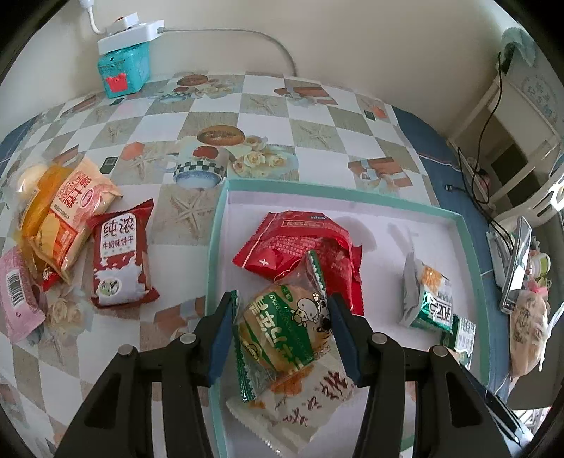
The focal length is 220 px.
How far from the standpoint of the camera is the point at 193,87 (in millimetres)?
257

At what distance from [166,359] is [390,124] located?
1.432ft

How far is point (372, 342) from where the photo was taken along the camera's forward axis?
7.0 centimetres

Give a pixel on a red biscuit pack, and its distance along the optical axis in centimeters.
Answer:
(122, 259), 12.1 centimeters

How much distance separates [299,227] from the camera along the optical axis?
14.0 cm

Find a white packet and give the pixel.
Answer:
[303, 402]

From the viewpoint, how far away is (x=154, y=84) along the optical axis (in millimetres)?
253

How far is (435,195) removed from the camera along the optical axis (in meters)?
0.262

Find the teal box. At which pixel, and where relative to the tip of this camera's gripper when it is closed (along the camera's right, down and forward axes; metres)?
(217, 226), offset (-0.043, -0.046, 0.012)

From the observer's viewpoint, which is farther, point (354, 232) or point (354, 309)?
point (354, 232)

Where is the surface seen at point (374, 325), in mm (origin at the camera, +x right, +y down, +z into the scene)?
(79, 70, 162)

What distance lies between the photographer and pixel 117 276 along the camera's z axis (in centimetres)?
11.5

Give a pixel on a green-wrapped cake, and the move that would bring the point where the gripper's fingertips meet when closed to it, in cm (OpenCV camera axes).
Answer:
[282,333], offset (0.1, 1.1, -3.0)

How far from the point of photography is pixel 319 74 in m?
0.321

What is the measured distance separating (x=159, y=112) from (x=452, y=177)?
50.9 centimetres

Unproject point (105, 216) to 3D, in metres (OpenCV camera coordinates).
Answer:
(-0.138, -0.020, 0.128)

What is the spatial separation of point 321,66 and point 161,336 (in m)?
0.468

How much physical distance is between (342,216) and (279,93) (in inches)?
9.11

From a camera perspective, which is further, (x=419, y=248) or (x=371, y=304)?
(x=419, y=248)

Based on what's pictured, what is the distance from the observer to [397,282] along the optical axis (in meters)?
0.184

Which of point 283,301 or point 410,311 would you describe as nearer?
point 283,301
